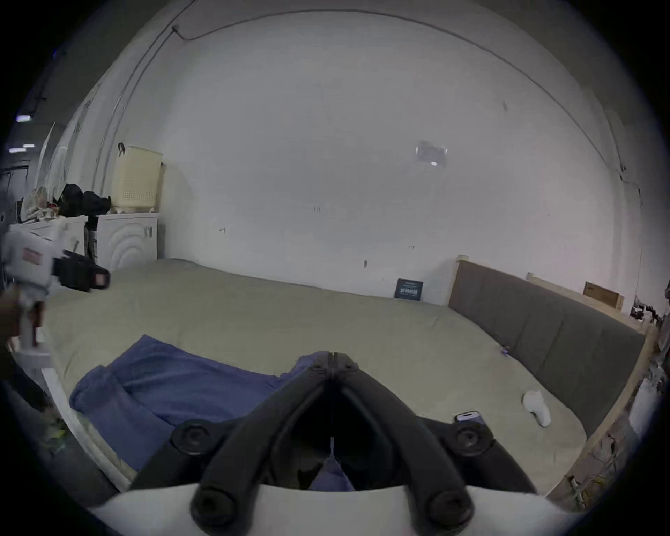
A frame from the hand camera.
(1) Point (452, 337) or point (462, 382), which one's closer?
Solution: point (462, 382)
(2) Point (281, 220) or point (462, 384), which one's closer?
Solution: point (462, 384)
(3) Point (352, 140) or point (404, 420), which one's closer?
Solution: point (404, 420)
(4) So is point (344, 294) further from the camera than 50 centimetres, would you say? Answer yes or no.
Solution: yes
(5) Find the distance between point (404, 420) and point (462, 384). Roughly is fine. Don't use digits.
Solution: fifty-seven centimetres
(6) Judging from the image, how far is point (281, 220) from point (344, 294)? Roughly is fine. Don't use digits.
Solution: sixty centimetres
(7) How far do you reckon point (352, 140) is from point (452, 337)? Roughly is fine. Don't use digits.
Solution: one hundred twenty centimetres
